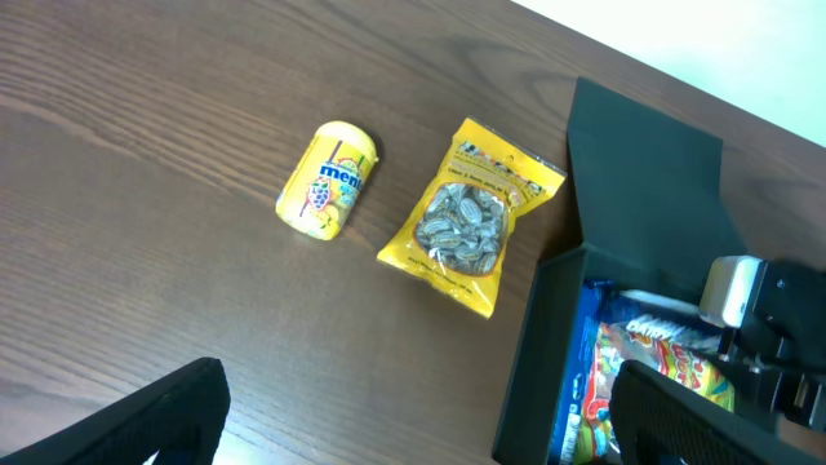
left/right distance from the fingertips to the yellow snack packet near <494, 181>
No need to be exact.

Right: 7 centimetres.

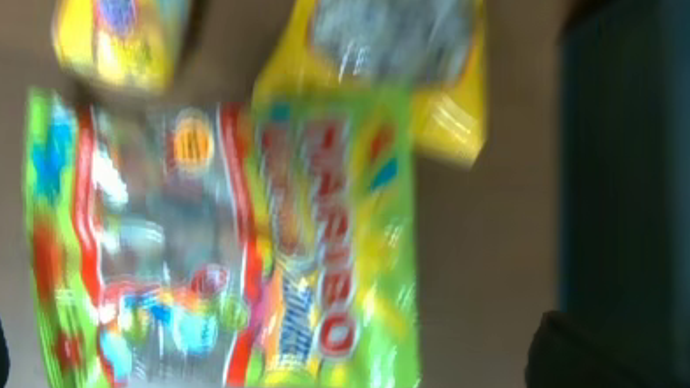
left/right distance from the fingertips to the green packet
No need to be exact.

Left: 2 centimetres.

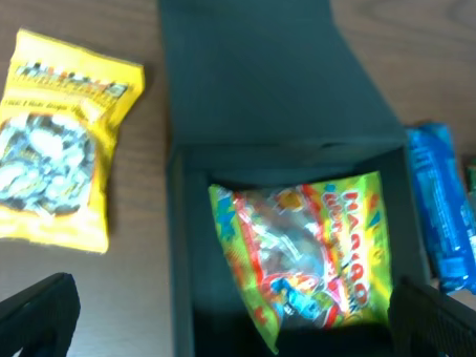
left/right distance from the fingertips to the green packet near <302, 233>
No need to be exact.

Right: 6 centimetres.

